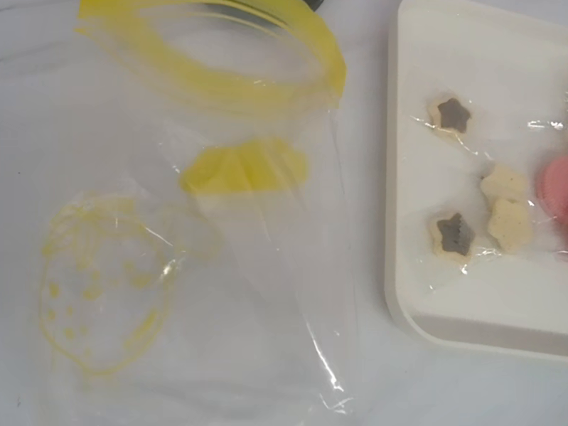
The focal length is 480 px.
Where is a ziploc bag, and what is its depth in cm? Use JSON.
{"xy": [198, 326], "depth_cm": 25.0}
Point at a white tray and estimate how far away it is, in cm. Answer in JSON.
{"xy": [529, 303], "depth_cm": 28.8}
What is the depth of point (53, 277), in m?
0.243
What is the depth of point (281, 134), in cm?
29.3
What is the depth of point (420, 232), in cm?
28.7
